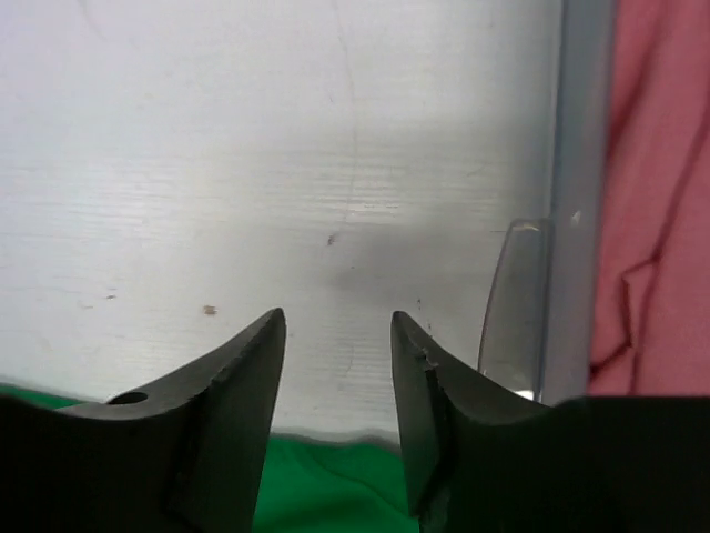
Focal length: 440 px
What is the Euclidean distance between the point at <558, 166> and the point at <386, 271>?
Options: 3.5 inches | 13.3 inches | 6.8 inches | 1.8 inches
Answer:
3.5 inches
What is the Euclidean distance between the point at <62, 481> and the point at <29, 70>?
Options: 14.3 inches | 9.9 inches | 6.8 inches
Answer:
9.9 inches
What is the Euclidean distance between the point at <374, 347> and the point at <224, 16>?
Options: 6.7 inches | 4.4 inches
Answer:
6.7 inches
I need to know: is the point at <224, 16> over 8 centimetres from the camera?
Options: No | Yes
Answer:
Yes
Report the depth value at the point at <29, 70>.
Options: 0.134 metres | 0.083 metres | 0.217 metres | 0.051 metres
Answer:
0.217 metres
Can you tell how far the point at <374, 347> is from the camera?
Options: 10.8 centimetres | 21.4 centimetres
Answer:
21.4 centimetres
